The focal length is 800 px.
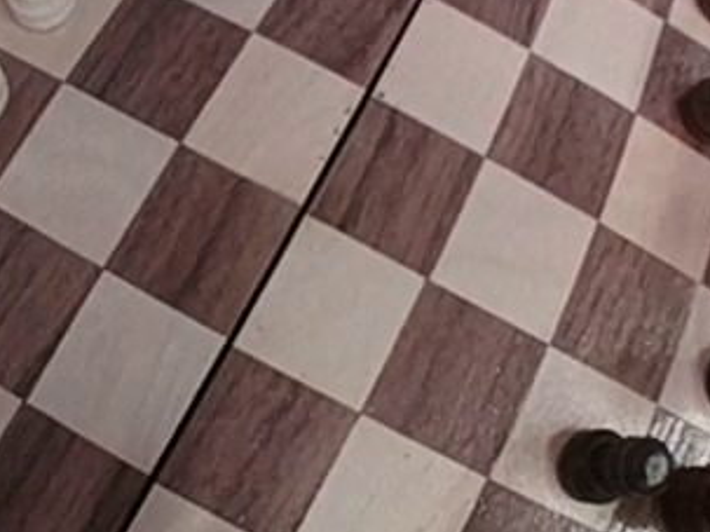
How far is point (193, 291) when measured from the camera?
15.4 cm

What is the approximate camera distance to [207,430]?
0.488 ft

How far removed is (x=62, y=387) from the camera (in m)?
0.145

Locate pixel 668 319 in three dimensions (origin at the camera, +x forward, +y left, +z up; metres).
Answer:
(0.171, -0.071, -0.013)

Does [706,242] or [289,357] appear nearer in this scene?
[289,357]

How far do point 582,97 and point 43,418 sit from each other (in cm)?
13.7

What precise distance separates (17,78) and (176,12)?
3.8cm

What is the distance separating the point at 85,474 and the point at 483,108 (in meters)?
0.113

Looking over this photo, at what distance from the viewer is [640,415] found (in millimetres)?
165

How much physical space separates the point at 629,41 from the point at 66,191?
0.137 m

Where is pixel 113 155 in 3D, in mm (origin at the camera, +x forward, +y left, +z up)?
(157, 49, 22)

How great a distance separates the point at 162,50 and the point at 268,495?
9.5 cm

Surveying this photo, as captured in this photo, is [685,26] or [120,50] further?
[685,26]

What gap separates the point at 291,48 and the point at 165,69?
28 mm

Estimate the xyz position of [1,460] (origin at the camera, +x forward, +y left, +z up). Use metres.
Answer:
(0.140, 0.067, -0.038)

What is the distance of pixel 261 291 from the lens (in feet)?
0.513

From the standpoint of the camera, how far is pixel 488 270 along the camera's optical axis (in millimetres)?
166

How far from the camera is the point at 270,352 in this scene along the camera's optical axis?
15.4 cm

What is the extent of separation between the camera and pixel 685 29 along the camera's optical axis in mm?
191

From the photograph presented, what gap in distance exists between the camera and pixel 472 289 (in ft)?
0.539

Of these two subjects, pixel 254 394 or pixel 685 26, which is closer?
pixel 254 394
